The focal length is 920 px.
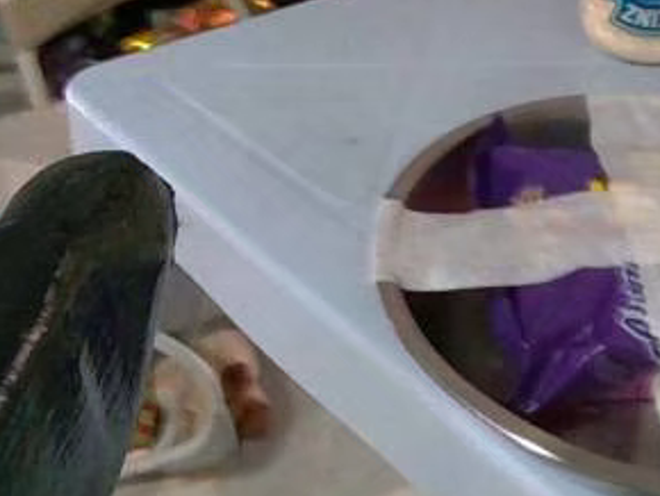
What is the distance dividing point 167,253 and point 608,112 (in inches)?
9.49

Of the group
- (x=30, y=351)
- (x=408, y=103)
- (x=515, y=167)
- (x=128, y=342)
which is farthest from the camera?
(x=408, y=103)

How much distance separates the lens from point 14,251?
7.6 centimetres

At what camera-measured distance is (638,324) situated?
0.740ft

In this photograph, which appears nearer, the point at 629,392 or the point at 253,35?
the point at 629,392

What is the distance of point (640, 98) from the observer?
1.022 ft

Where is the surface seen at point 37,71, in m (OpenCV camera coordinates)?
(-0.473, -0.286, 1.504)

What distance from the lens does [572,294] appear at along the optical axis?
23.4cm

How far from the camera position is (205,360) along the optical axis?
1.17 meters

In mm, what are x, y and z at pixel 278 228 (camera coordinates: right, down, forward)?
(-18, -7, 320)

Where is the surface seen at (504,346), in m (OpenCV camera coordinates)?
(0.045, 0.025, 0.239)

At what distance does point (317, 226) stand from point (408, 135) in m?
0.07

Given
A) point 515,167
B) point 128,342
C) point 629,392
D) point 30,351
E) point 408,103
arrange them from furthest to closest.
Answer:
point 408,103 → point 515,167 → point 629,392 → point 128,342 → point 30,351

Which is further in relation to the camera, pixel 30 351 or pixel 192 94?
pixel 192 94

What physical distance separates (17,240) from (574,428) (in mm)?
174

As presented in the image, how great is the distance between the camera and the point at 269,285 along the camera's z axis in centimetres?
30.7

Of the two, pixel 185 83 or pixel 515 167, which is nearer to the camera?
pixel 515 167

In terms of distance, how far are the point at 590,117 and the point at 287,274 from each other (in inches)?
4.49

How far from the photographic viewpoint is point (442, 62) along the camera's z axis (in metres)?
0.42

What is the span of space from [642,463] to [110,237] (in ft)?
0.55

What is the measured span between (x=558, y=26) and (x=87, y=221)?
1.330 ft

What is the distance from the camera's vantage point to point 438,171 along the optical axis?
28.6cm

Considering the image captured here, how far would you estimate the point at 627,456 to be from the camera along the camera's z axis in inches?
8.50
